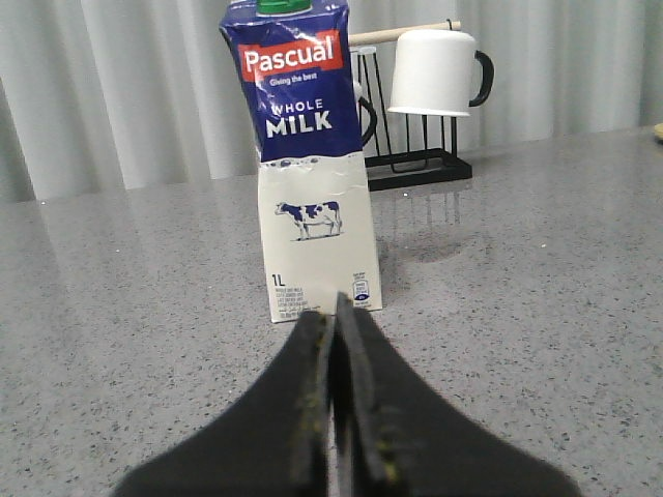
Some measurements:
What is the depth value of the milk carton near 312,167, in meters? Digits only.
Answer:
0.295
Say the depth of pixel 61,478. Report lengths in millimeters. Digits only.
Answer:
230
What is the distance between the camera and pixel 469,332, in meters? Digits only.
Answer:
0.302
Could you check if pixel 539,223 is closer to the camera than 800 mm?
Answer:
Yes.
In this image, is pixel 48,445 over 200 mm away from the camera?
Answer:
Yes.
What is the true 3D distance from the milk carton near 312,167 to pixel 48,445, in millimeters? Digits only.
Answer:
195
